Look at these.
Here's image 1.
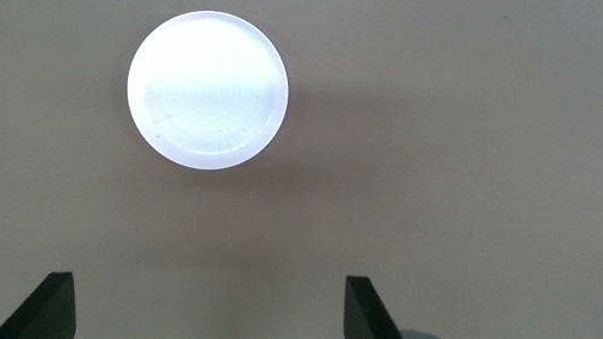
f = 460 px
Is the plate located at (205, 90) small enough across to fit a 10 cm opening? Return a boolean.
False
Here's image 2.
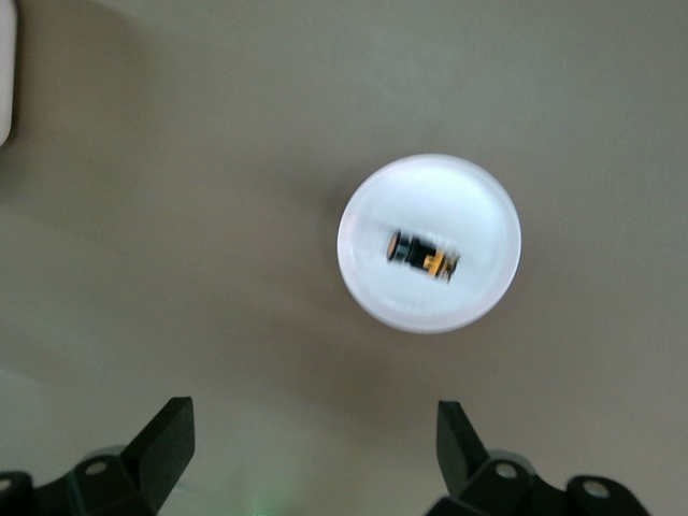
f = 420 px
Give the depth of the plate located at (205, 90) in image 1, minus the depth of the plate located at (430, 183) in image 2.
12.8 cm.
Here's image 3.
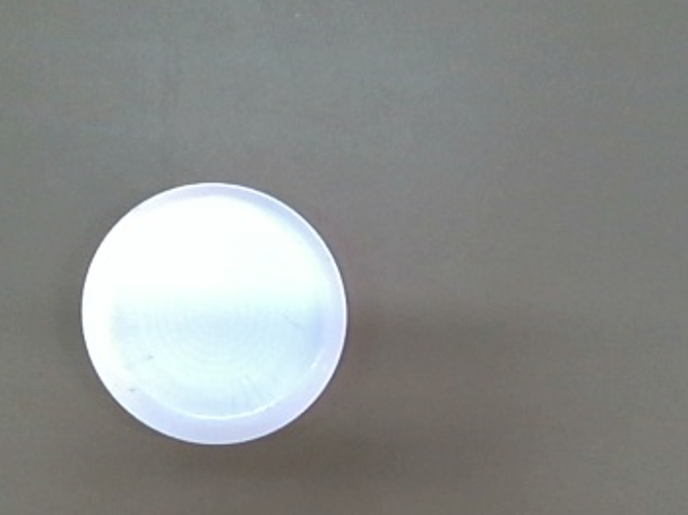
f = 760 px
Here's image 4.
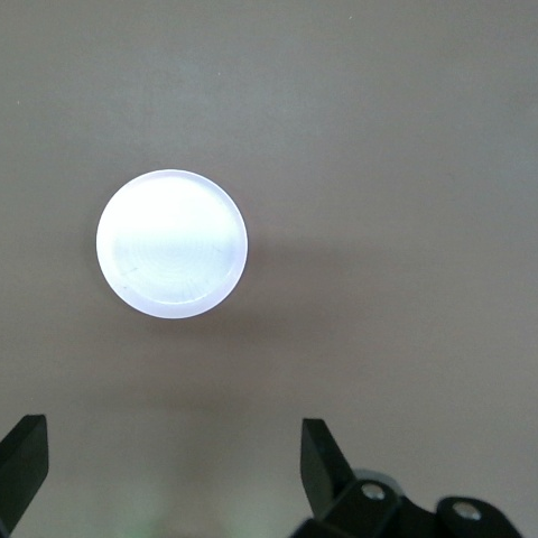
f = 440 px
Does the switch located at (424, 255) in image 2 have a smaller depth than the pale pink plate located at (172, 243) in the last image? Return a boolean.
True
